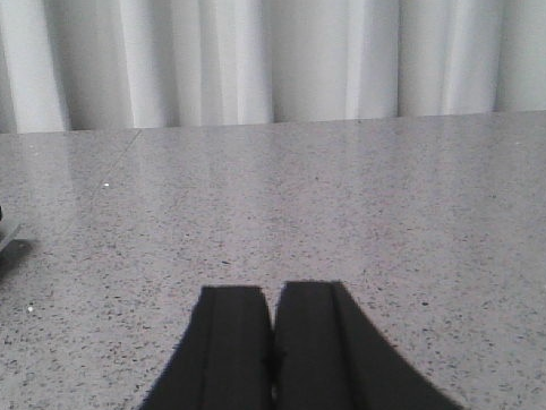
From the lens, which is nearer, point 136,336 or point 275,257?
point 136,336

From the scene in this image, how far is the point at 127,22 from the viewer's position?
0.655 metres

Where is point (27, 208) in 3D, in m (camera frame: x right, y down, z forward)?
(-0.205, 0.003, 0.465)

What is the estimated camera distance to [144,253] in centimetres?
38.3

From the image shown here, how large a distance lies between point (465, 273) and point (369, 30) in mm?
413

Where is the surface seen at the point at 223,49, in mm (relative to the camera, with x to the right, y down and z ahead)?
(-61, -194, 686)

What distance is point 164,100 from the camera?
0.708m

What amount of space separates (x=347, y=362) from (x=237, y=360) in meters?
0.016

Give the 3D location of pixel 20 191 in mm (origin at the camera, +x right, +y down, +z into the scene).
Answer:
(-229, -12, 504)

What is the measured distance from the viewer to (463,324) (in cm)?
29.8

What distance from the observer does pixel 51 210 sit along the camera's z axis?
46.0cm

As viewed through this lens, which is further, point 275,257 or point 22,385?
point 275,257

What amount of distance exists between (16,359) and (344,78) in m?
0.531

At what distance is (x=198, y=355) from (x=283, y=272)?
26.9 cm

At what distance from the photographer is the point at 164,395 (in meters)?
0.077

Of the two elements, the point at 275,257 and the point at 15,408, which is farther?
the point at 275,257

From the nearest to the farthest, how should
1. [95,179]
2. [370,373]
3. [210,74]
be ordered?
[370,373] → [95,179] → [210,74]

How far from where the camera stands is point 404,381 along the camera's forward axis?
0.253 ft

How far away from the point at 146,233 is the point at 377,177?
0.216 metres

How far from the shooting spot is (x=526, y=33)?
695 mm

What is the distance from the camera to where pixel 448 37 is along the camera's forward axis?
686 mm

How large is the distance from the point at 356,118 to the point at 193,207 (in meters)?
0.331

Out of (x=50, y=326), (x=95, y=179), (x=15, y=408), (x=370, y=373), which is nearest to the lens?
(x=370, y=373)
